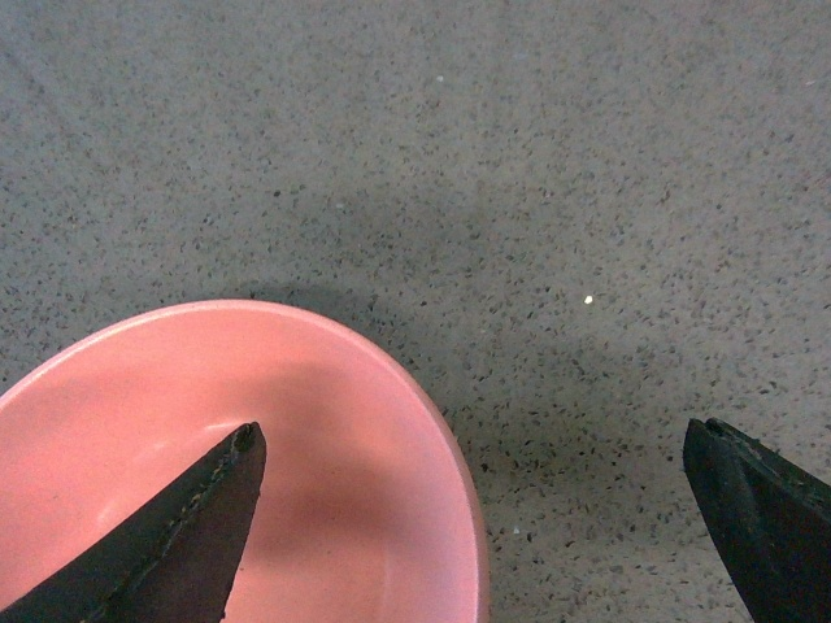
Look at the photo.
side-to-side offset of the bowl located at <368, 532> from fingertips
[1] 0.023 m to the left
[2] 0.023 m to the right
1
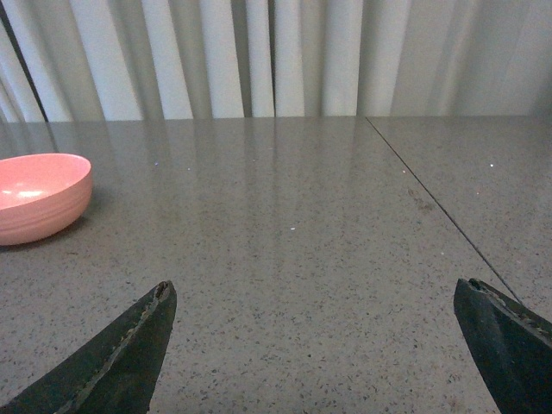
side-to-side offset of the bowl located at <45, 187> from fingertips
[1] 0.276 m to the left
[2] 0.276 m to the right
1
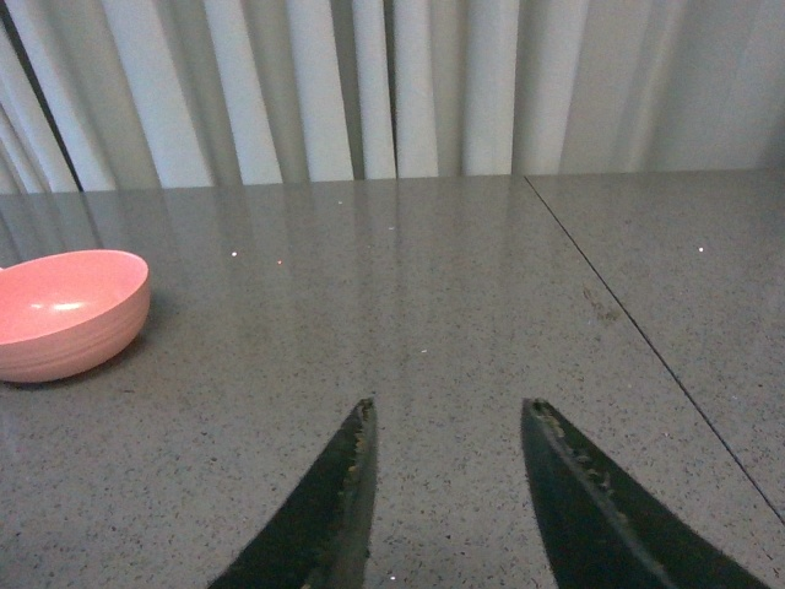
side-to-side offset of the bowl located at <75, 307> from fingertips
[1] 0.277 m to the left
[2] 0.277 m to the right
1
